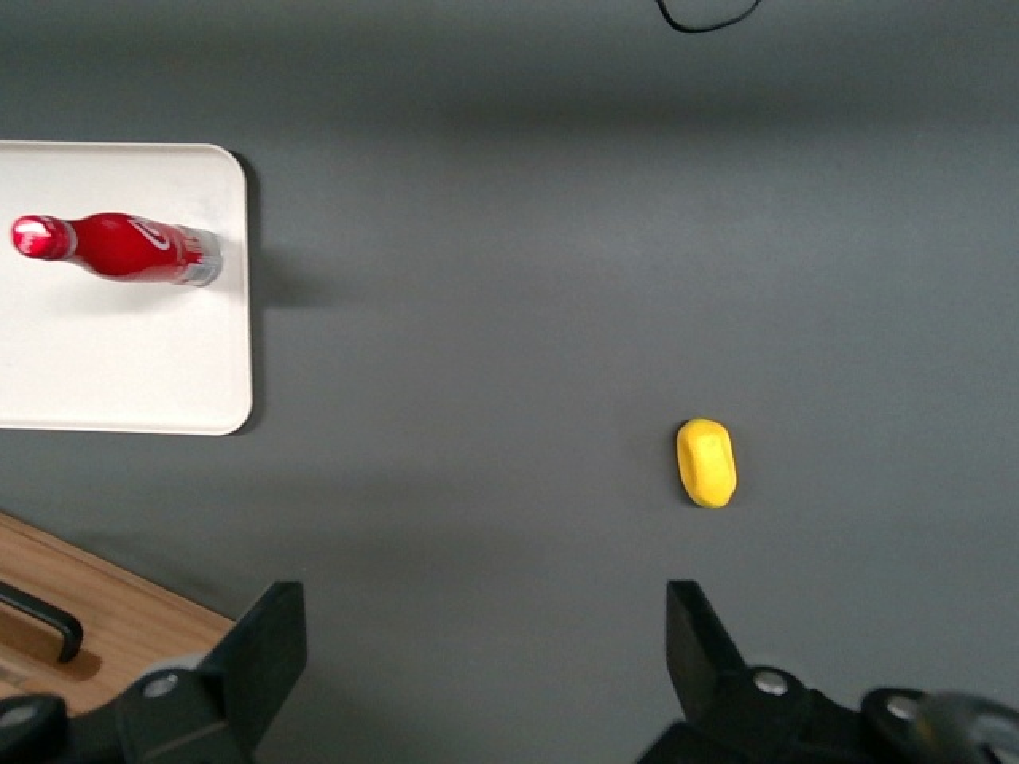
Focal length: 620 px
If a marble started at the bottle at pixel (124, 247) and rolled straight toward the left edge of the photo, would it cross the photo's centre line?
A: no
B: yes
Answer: A: no
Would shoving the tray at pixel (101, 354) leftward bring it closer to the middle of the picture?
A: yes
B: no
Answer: B: no
